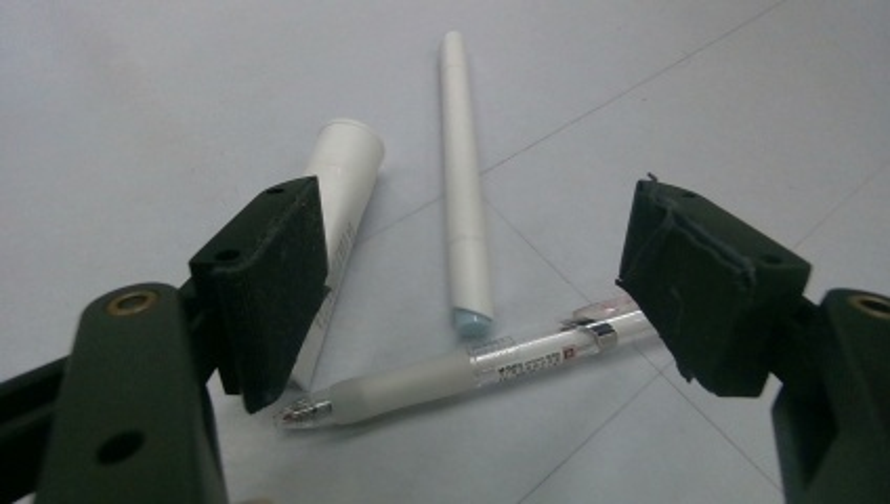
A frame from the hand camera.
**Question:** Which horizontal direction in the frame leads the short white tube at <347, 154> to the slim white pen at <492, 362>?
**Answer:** right

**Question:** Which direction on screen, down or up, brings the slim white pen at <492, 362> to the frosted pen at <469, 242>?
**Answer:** up

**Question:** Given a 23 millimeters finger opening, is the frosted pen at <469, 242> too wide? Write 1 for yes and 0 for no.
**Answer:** 0

